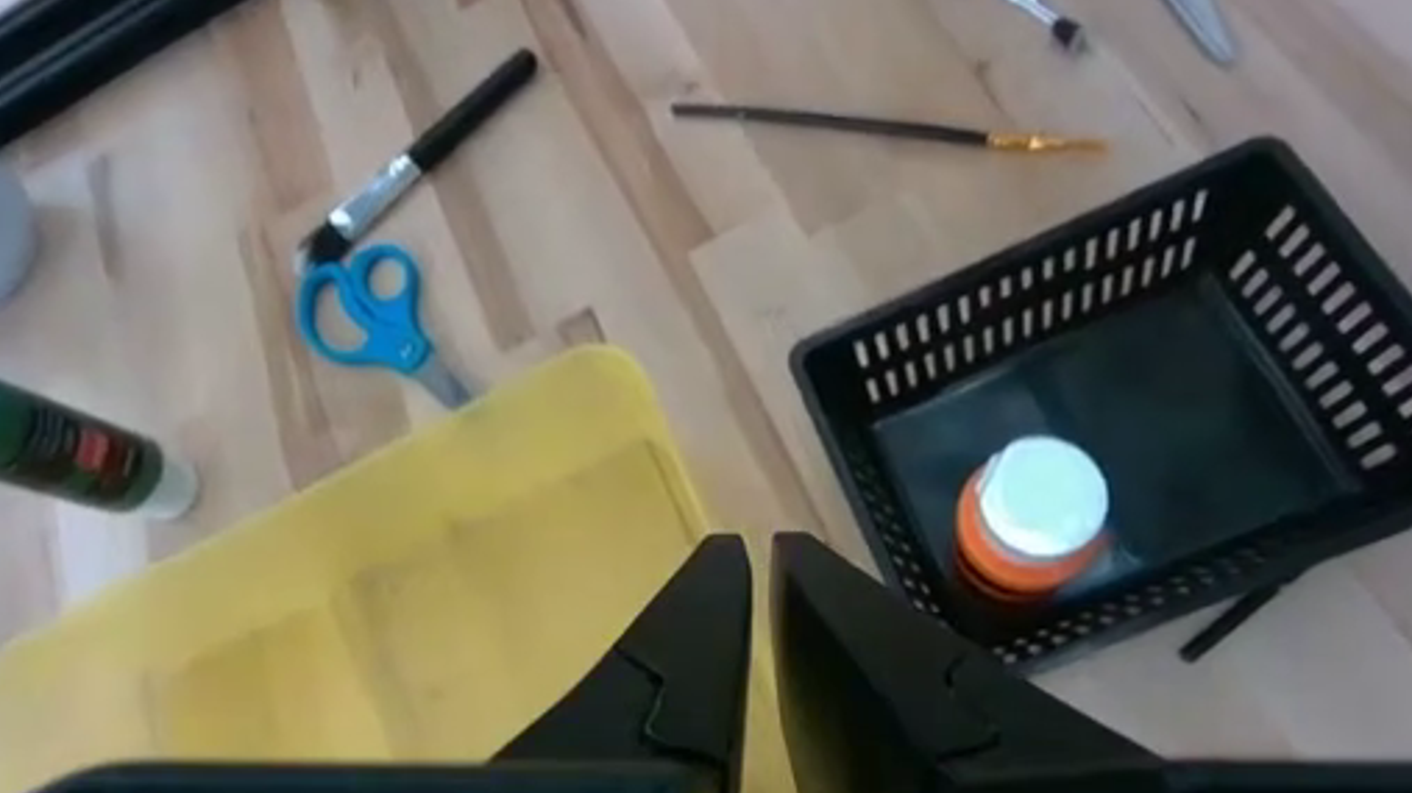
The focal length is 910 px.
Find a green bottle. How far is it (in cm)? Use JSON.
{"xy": [9, 438], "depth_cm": 30.6}
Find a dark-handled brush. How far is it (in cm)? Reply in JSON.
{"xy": [363, 210], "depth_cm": 40.5}
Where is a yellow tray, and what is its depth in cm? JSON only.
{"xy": [374, 624], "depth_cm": 34.4}
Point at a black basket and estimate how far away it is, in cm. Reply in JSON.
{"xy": [1198, 332], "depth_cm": 29.4}
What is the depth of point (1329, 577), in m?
0.264
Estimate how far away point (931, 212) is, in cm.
33.7
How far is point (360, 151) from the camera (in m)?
0.427
